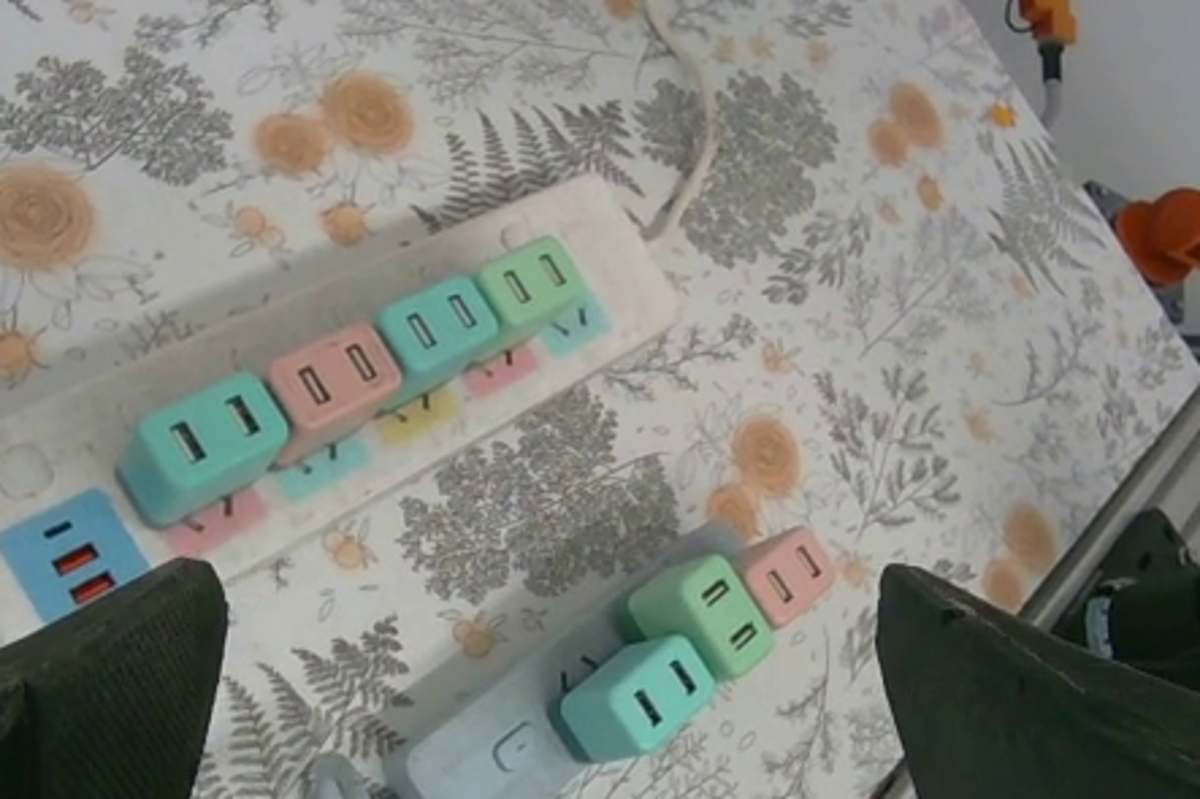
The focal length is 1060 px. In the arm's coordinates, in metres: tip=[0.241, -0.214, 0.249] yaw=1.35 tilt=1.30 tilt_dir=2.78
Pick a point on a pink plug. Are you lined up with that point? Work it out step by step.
Pink plug: pixel (784, 570)
Where the gripper would land if it went straight down: (217, 757)
Offset right in the image ~ 0.179 m
Offset up in the image ~ 0.068 m
Image right, in the arm's axes = (cos(yaw), sin(yaw)) = (cos(1.35), sin(1.35)) = (0.219, 0.976)
Image up, in the arm's axes = (-sin(yaw), cos(yaw)) = (-0.976, 0.219)
Move = offset right * image right + offset up * image up = 0.179 * (0.219, 0.976) + 0.068 * (-0.976, 0.219) = (-0.027, 0.190) m
Goal = tip + move = (0.241, -0.214) + (-0.027, 0.190) = (0.214, -0.024) m
Distance to move = sqrt((-0.027)**2 + 0.190**2) = 0.192 m
Lined up (within 0.02 m)? 0.192 >= 0.02, so no
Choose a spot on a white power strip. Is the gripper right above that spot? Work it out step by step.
White power strip: pixel (50, 453)
Where the gripper would land if it went straight down: (217, 757)
Offset right in the image ~ -0.067 m
Offset up in the image ~ 0.083 m
Image right, in the arm's axes = (cos(yaw), sin(yaw)) = (cos(1.35), sin(1.35)) = (0.219, 0.976)
Image up, in the arm's axes = (-sin(yaw), cos(yaw)) = (-0.976, 0.219)
Move = offset right * image right + offset up * image up = -0.067 * (0.219, 0.976) + 0.083 * (-0.976, 0.219) = (-0.096, -0.047) m
Goal = tip + move = (0.241, -0.214) + (-0.096, -0.047) = (0.145, -0.261) m
Distance to move = sqrt((-0.096)**2 + (-0.047)**2) = 0.107 m
Lined up (within 0.02 m)? 0.107 >= 0.02, so no
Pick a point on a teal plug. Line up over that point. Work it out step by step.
Teal plug: pixel (651, 689)
Where the gripper would land if it went straight down: (217, 757)
Offset right in the image ~ 0.124 m
Offset up in the image ~ 0.022 m
Image right, in the arm's axes = (cos(yaw), sin(yaw)) = (cos(1.35), sin(1.35)) = (0.219, 0.976)
Image up, in the arm's axes = (-sin(yaw), cos(yaw)) = (-0.976, 0.219)
Move = offset right * image right + offset up * image up = 0.124 * (0.219, 0.976) + 0.022 * (-0.976, 0.219) = (0.006, 0.126) m
Goal = tip + move = (0.241, -0.214) + (0.006, 0.126) = (0.247, -0.088) m
Distance to move = sqrt(0.006**2 + 0.126**2) = 0.126 m
Already lined up (within 0.02 m)? 0.126 >= 0.02, so no
